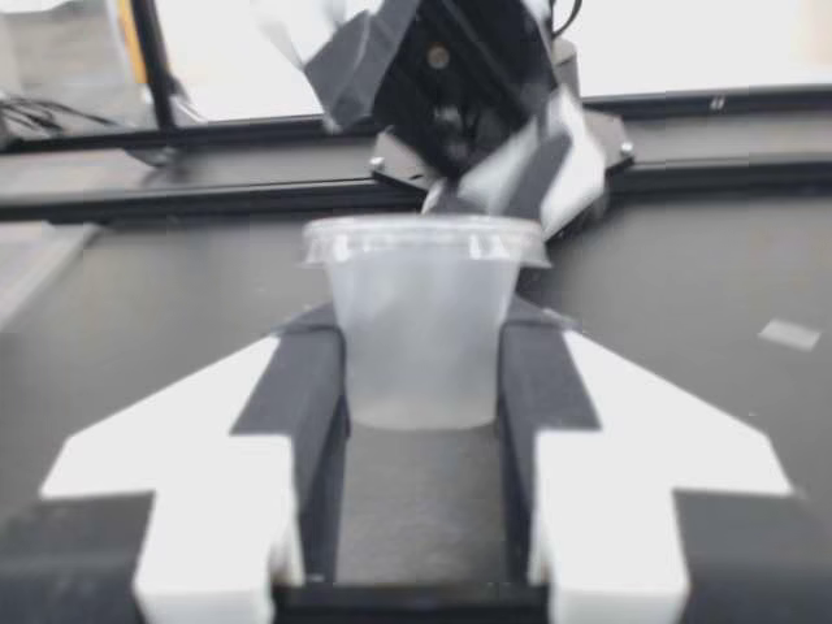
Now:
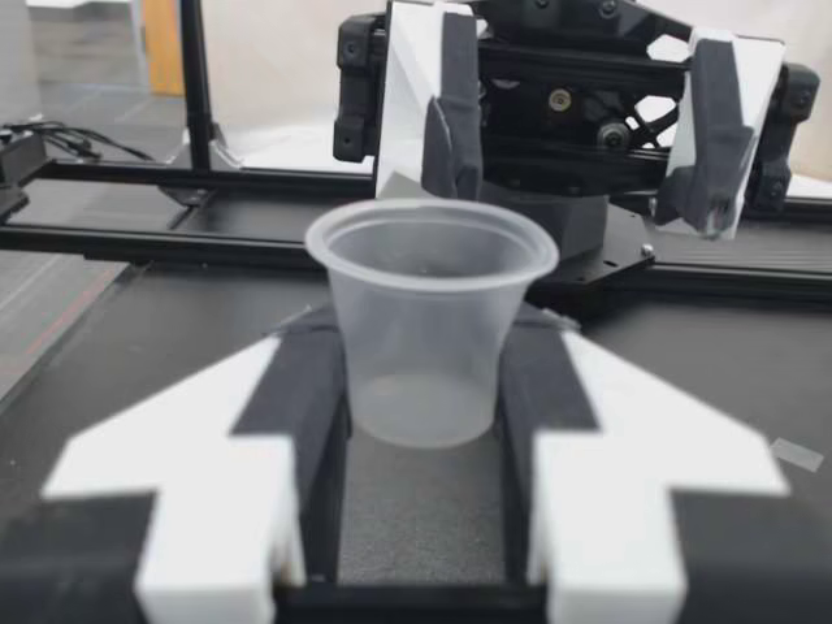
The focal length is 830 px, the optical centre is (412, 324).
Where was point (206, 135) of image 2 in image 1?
[166, 91]
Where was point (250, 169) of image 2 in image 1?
[217, 122]
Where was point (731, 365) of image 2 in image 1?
[722, 255]
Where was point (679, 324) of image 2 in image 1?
[666, 222]
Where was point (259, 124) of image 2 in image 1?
[221, 75]
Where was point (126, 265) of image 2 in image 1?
[91, 226]
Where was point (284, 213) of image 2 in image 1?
[253, 162]
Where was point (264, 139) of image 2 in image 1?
[229, 91]
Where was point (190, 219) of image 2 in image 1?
[160, 177]
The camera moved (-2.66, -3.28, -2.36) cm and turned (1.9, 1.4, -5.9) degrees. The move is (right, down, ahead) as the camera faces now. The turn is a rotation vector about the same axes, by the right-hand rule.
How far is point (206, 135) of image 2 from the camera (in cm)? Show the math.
Match in image 1: (166, 91)
Lens distortion: small
With the camera's turn undone = (166, 91) rotated by (-1.9, -1.4, 5.9) degrees = (170, 94)
Shift in y = 94 - 135 = -41 px
Pixels from centre = 94 - 324 = -230 px
Depth = (focal length · move down - pixels from centre · move ahead) / shift = (830 · (-3.28) - (-230) · (-2.36)) / (-41) = (-2722.4 - 542.8) / (-41) = -3265.2 / (-41) = 79.6 cm
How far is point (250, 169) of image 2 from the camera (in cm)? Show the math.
Match in image 1: (217, 122)
Lens distortion: small
With the camera's turn undone = (217, 122) rotated by (-1.9, -1.4, 5.9) degrees = (218, 130)
Shift in y = 130 - 169 = -39 px
Pixels from centre = 130 - 324 = -194 px
Depth = (focal length · move down - pixels from centre · move ahead) / shift = (830 · (-3.28) - (-194) · (-2.36)) / (-39) = (-2722.4 - 457.84) / (-39) = -3180.24 / (-39) = 81.5 cm
